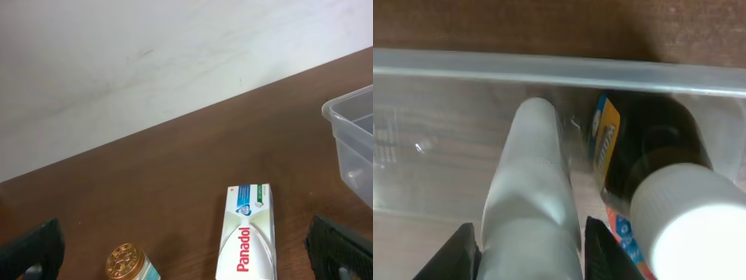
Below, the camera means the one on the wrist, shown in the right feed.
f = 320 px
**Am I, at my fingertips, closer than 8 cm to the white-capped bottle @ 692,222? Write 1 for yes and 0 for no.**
1

